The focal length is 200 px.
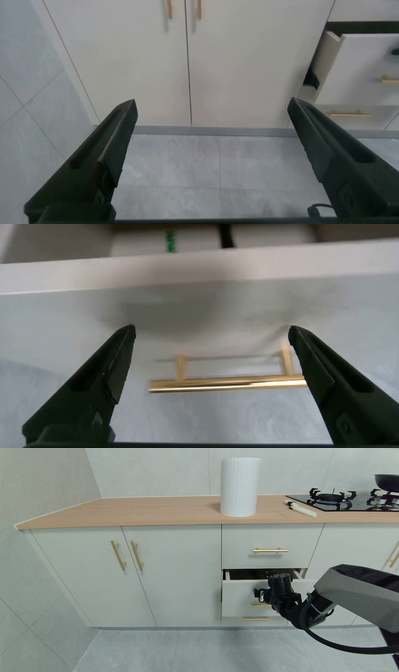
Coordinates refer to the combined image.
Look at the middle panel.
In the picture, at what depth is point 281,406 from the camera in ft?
0.758

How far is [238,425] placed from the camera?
22.6 centimetres

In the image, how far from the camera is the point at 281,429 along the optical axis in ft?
0.730

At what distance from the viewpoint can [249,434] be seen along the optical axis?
0.729ft

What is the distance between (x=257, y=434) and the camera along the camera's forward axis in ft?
0.727

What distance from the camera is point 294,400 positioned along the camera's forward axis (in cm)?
23.1

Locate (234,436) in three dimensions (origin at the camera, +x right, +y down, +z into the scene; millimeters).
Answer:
(39, 111, 222)

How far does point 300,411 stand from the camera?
0.743ft

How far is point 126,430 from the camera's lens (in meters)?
0.227

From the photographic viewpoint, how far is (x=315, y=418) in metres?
0.223
